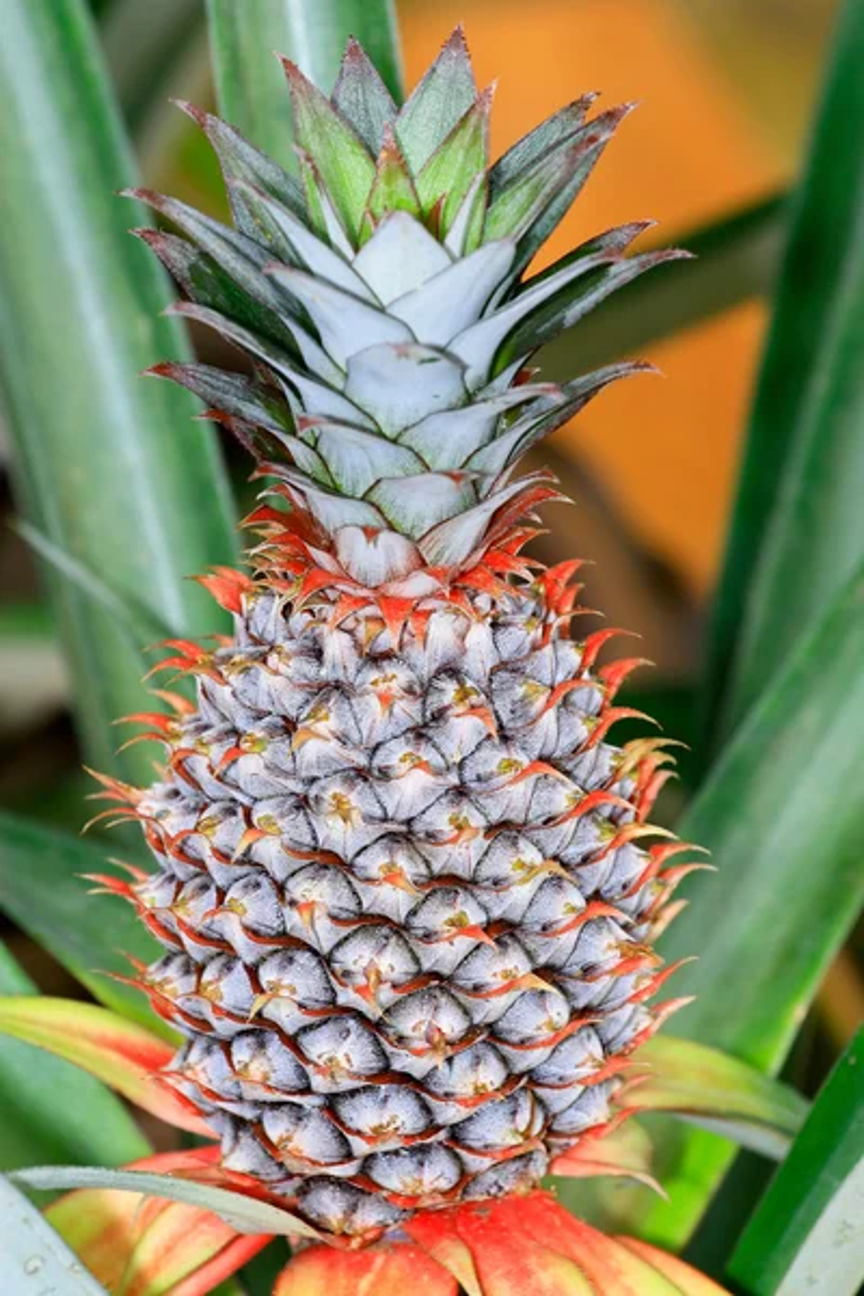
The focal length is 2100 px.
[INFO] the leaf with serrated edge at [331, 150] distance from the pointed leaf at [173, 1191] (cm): 19
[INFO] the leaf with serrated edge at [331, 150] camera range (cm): 39
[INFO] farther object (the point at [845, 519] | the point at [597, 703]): point at [845, 519]
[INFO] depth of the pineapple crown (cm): 38
